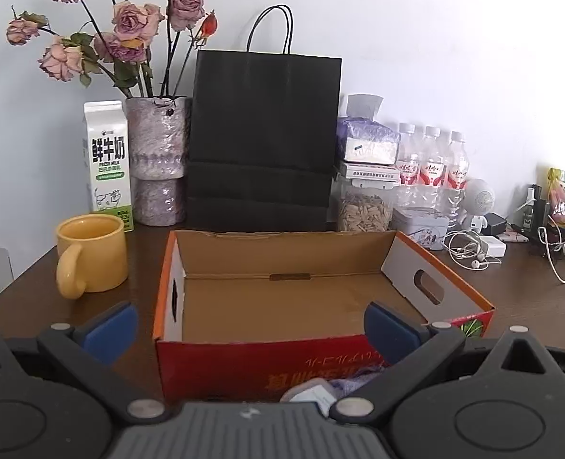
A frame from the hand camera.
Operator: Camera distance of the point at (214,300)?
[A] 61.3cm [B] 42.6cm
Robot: [B] 42.6cm
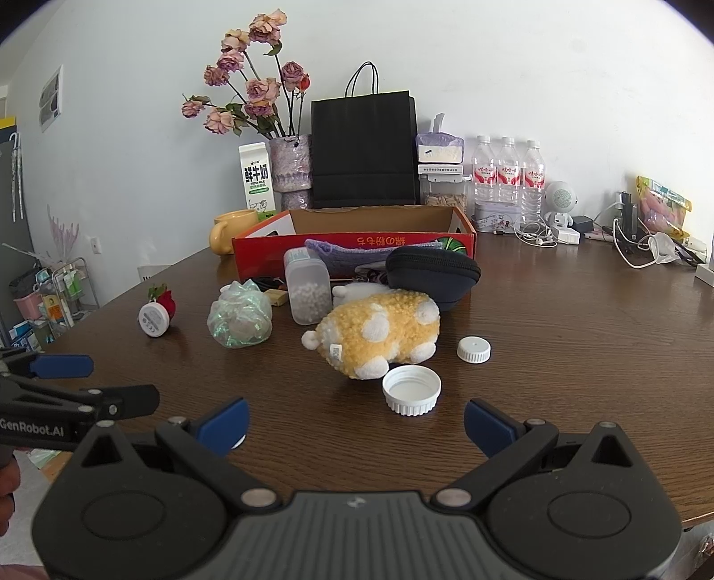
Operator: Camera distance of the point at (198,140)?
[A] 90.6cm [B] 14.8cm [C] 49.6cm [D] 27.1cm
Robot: [A] 90.6cm
